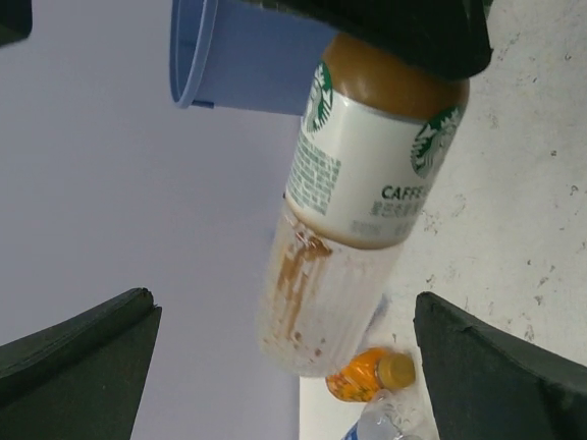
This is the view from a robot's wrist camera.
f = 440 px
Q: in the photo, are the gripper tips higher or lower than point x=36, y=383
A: higher
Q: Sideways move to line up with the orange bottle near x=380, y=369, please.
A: right: 99 mm
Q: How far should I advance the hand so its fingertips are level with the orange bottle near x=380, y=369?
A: 135 mm
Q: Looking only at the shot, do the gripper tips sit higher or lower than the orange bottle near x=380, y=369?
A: higher
